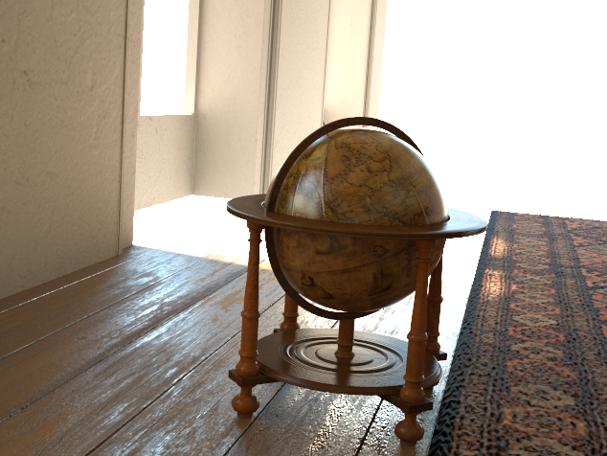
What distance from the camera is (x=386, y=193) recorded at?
3803 mm

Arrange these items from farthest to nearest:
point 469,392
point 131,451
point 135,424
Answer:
1. point 469,392
2. point 135,424
3. point 131,451

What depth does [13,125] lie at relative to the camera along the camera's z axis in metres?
5.73

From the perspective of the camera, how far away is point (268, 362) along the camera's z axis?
4.13 m

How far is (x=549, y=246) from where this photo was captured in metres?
9.40

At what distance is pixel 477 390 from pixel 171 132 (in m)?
7.21

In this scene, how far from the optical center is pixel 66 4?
6.22 m

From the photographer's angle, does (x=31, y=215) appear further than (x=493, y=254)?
No

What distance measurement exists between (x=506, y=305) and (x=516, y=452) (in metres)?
2.84

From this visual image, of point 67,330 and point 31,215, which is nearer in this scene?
point 67,330

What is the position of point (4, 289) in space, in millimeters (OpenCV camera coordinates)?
(-2079, 429, 5837)

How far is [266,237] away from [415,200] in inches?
27.8

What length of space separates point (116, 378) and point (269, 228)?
1.23 metres

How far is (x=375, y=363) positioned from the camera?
14.0 feet

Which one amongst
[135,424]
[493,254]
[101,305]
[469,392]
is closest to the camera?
[135,424]

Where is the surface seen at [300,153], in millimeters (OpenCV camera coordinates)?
(-16, -350, 3989)

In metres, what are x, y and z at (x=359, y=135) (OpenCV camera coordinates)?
(0.26, -0.44, 4.00)

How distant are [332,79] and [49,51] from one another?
13471mm

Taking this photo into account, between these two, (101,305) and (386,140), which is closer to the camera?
(386,140)

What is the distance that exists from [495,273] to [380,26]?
1327cm

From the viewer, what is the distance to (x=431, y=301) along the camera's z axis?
4.55 m

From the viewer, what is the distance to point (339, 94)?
19152mm

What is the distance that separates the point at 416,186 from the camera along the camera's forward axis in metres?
3.89
